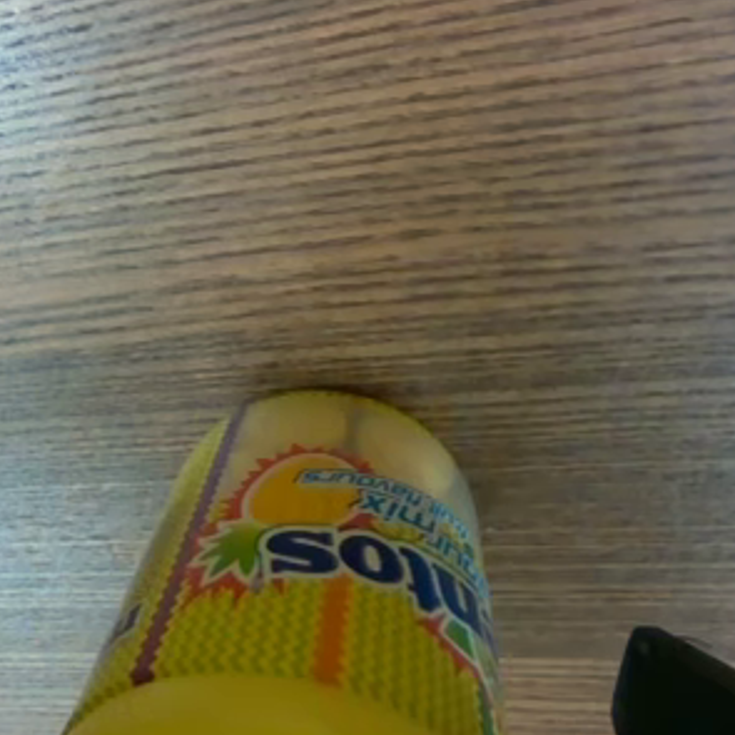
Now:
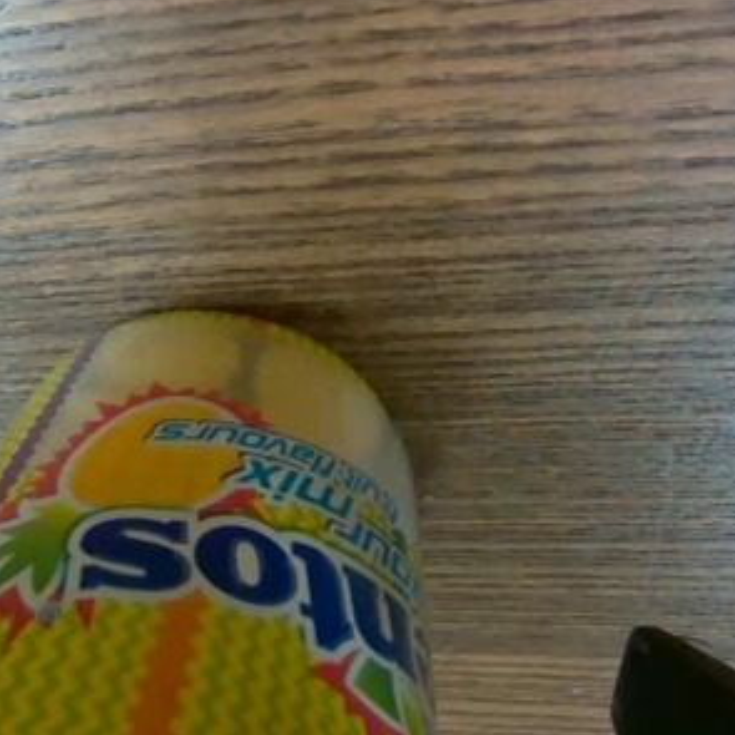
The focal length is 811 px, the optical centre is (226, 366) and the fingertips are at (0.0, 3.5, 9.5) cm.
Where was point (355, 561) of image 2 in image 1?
[439, 561]
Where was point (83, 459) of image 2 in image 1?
[254, 495]
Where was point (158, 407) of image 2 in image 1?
[299, 460]
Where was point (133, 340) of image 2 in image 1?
[268, 412]
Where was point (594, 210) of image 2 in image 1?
[602, 313]
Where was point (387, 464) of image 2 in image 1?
[457, 500]
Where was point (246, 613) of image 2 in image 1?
[375, 587]
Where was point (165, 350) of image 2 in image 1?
[293, 420]
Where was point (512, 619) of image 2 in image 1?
[560, 627]
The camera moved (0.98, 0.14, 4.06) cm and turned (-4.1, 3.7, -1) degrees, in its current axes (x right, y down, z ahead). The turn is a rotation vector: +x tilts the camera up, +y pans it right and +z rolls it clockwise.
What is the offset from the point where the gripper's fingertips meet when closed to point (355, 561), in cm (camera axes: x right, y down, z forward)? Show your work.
Match in image 1: (439, 561)
Lens distortion: small
Corrected for the turn = (439, 561) rotated by (4.1, -3.7, 1) degrees = (378, 501)
Disparity in y = 501 - 561 = -60 px
Pixels from centre = 501 - 366 = 135 px
Depth = (focal length · move down - pixels from centre · move ahead) / disparity = (811 · 0.14 - 135 · 4.06) / (-60) = (113.54 - 548.1) / (-60) = -434.56 / (-60) = 7.2 cm
Right of the camera = (x - centre x) · depth / focal length = (355 - 226) · 7.2 / 811 = 1.1 cm
Down from the camera = (y - centre y) · depth / focal length = (561 - 366) · 7.2 / 811 = 1.7 cm
Offset = (right, down, depth) - fingertips = (1.1, 1.7, 7.2) - (0.0, 3.5, 9.5) = (1.1, -1.8, -2.3) cm
Between the fingers? no
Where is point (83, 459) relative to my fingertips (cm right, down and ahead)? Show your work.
Match in image 1: (254, 495)
Lens distortion: small
Corrected for the turn = (254, 495) rotated by (4.1, -3.7, 1) degrees = (200, 436)
Disparity in x = 200 - 83 = 117 px
Pixels from centre = 200 - 226 = -26 px
Depth = (focal length · move right - pixels from centre · move ahead) / disparity = (811 · 0.98 - (-26) · 4.06) / 117 = (794.78 - (-105.56)) / 117 = 900.34 / 117 = 7.7 cm
Right of the camera = (x - centre x) · depth / focal length = (83 - 226) · 7.7 / 811 = -1.4 cm
Down from the camera = (y - centre y) · depth / focal length = (459 - 366) · 7.7 / 811 = 0.9 cm
Offset = (right, down, depth) - fingertips = (-1.4, 0.9, 7.7) - (0.0, 3.5, 9.5) = (-1.4, -2.6, -1.8) cm
Between the fingers? no
